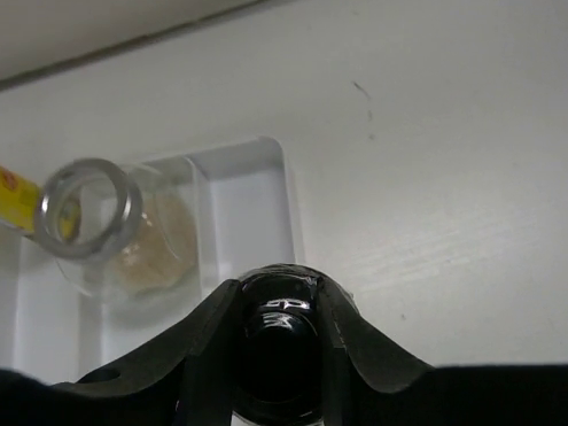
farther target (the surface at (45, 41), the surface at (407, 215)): The surface at (45, 41)
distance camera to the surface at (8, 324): 381 mm
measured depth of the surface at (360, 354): 83 mm
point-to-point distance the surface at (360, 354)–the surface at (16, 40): 509 mm
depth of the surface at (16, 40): 459 mm
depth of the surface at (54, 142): 448 mm
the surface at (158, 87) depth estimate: 450 mm
